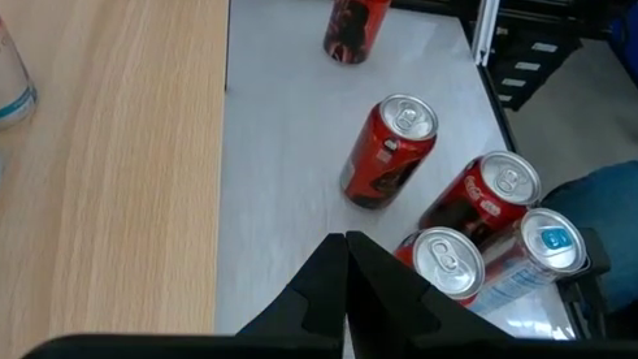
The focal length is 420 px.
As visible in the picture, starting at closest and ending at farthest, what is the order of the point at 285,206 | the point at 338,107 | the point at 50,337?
the point at 50,337 → the point at 285,206 → the point at 338,107

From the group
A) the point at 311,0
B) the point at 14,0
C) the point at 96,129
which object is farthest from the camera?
the point at 311,0

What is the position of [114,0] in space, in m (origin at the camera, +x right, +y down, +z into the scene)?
(-0.166, -0.145, 0.332)

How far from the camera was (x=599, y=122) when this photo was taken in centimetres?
190.9

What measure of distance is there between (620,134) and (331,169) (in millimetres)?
1945

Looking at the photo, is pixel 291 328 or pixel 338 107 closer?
pixel 291 328

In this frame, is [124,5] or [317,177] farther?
[317,177]

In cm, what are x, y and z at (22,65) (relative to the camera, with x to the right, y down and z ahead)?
(-18.5, -7.1, 25.2)

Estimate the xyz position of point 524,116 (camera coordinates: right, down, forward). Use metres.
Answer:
(0.873, -0.269, 1.818)

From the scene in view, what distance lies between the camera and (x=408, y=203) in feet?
1.564

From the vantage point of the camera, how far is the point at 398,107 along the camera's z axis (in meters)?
0.380

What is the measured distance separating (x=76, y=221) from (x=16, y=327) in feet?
0.196

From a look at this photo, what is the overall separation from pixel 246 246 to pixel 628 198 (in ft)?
1.961

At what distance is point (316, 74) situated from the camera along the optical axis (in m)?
0.551

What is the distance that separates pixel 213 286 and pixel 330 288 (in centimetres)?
17.3

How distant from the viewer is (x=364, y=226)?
44.8 cm

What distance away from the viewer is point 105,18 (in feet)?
1.047

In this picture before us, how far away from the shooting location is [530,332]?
0.431m

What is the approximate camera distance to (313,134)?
499 millimetres

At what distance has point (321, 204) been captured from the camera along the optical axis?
450 mm

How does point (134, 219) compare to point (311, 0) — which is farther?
point (311, 0)

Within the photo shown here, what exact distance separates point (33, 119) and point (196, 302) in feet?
0.528

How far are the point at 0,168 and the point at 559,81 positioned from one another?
7.395 ft
